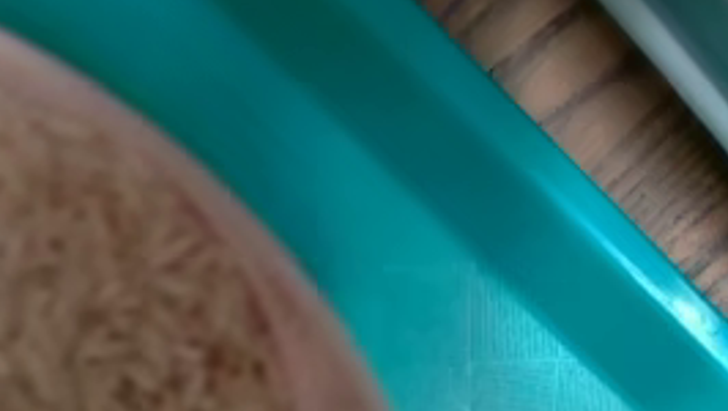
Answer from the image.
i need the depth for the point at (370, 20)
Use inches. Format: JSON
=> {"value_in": 3.7}
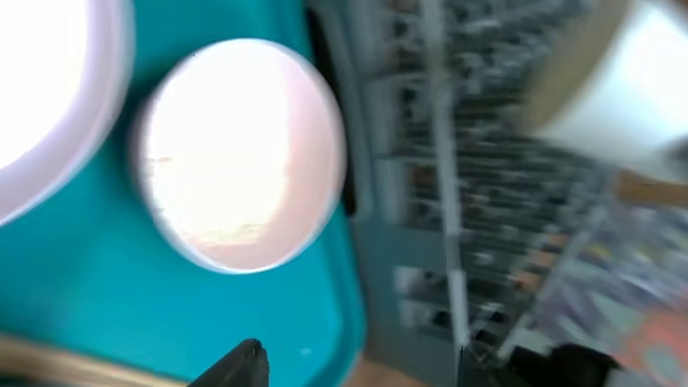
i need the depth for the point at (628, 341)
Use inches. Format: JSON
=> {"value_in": 36.6}
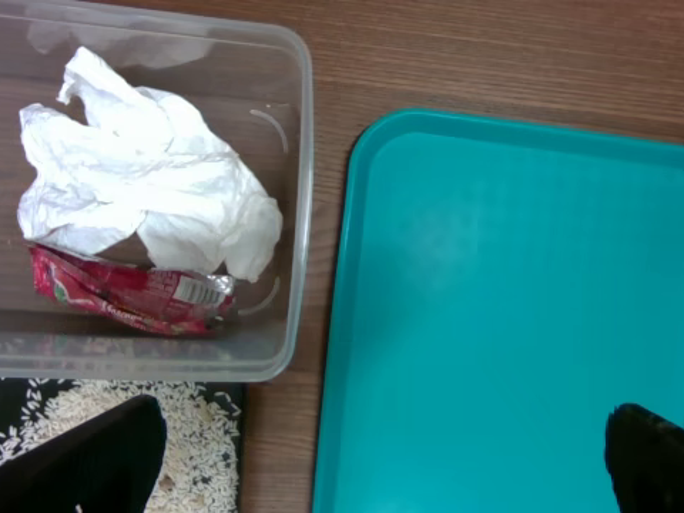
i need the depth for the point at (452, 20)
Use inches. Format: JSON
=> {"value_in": 13.3}
